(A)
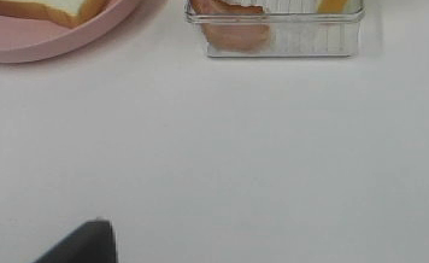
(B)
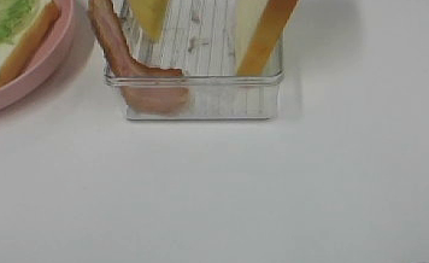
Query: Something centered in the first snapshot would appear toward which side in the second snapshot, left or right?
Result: left
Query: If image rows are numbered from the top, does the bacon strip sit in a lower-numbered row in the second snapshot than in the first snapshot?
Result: no
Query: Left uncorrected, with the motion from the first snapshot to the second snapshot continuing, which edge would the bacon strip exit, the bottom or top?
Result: bottom
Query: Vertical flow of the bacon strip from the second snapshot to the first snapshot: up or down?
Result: up
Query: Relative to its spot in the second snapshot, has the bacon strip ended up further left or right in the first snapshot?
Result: right
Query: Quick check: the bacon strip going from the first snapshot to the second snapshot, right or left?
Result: left
